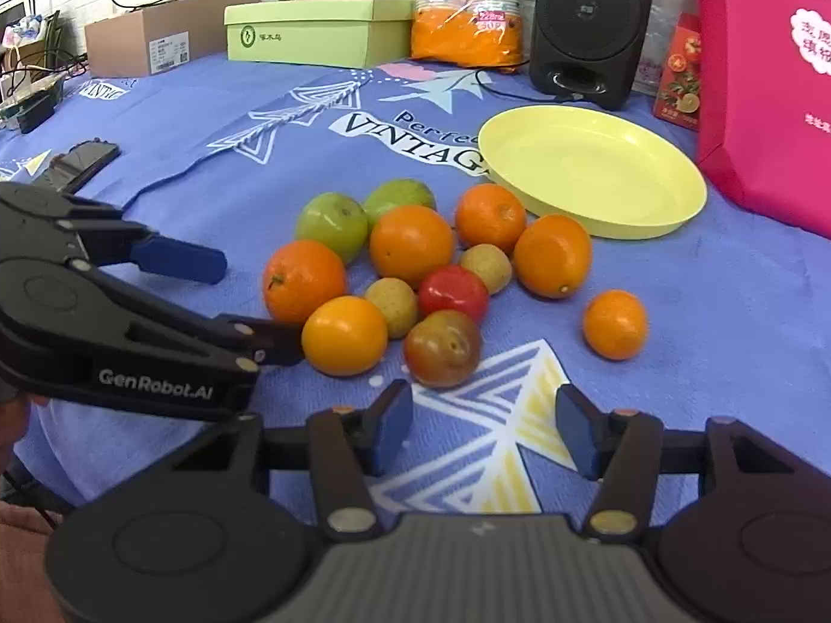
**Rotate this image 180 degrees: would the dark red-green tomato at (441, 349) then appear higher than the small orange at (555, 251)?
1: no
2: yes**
2

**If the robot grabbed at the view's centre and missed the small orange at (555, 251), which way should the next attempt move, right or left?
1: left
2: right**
2

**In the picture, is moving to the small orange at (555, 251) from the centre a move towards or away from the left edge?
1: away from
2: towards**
1

